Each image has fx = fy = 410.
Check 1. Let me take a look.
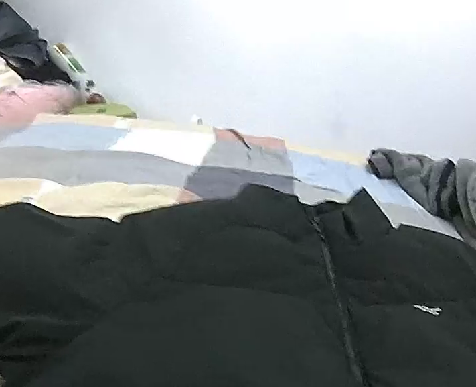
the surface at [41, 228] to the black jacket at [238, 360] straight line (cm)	22.1
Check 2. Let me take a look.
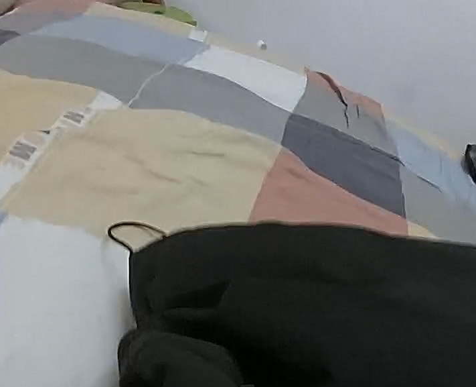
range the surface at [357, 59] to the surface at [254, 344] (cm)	165.3
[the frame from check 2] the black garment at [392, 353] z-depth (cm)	13.3
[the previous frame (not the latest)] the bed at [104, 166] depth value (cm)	69.5
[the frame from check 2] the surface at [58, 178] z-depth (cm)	32.7
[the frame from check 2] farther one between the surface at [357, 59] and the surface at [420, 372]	surface at [357, 59]
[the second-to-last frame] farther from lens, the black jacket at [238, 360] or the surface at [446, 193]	surface at [446, 193]
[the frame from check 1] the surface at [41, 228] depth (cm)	35.9
